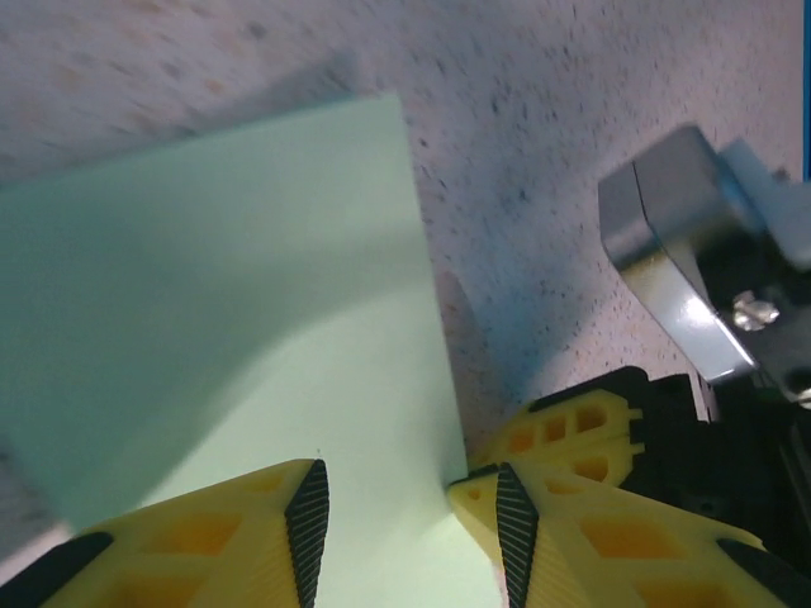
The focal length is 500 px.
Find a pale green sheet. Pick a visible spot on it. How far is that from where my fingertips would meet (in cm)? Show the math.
Where the fingertips would meet: at (412, 484), depth ≈ 9.3 cm
Pale green sheet: at (218, 307), depth ≈ 10.7 cm
Ahead = object depth − fingertip depth = 10.7 − 9.3 = 1.4 cm
Right of the fingertips ≈ -4.2 cm
Down from the fingertips ≈ -3.3 cm
Straight-line distance = √(ahead² + right² + down²) = √(1.4² + (-4.2)² + (-3.3)²) = 5.5 cm
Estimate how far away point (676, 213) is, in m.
0.084
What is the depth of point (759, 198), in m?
0.079
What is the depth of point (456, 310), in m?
0.157
